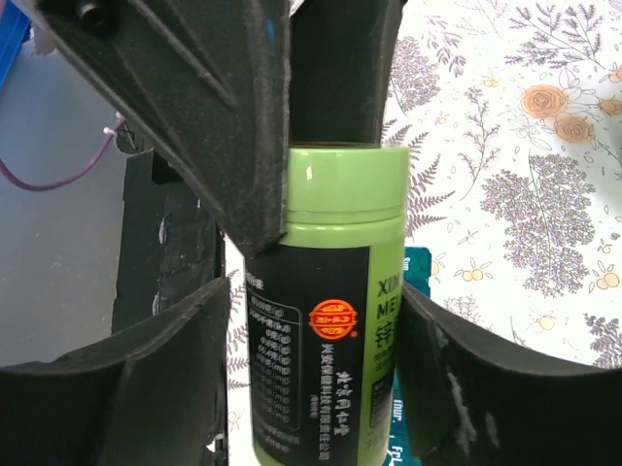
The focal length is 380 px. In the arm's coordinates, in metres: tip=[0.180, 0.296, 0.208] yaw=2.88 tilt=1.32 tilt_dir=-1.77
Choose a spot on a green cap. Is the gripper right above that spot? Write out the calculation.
Green cap: at (353, 183)
Spot straight below the gripper: (307, 286)
Offset right in the picture ≈ 0.029 m
Offset up in the picture ≈ 0.005 m
Picture right, in the arm's axes = (cos(yaw), sin(yaw)) = (cos(2.88), sin(2.88)) = (-0.966, 0.259)
Picture up, in the arm's axes = (-sin(yaw), cos(yaw)) = (-0.259, -0.966)
Move = offset right × picture right + offset up × picture up = 0.029 × (-0.966, 0.259) + 0.005 × (-0.259, -0.966) = (-0.029, 0.003) m
New position = tip + move = (0.180, 0.296) + (-0.029, 0.003) = (0.151, 0.299) m
Distance to move = √((-0.029)² + 0.003²) = 0.029 m
Lined up (within 0.02 m)? 0.029 ≥ 0.02, so no
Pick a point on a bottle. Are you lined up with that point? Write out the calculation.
Bottle: at (325, 288)
Spot straight below the gripper: (307, 286)
Offset right in the picture ≈ 0.018 m
Offset up in the picture ≈ -0.017 m
Picture right, in the arm's axes = (cos(yaw), sin(yaw)) = (cos(2.88), sin(2.88)) = (-0.966, 0.259)
Picture up, in the arm's axes = (-sin(yaw), cos(yaw)) = (-0.259, -0.966)
Move = offset right × picture right + offset up × picture up = 0.018 × (-0.966, 0.259) + (-0.017) × (-0.259, -0.966) = (-0.013, 0.021) m
New position = tip + move = (0.180, 0.296) + (-0.013, 0.021) = (0.167, 0.317) m
Distance to move = √((-0.013)² + 0.021²) = 0.025 m
Lined up (within 0.02 m)? 0.025 ≥ 0.02, so no
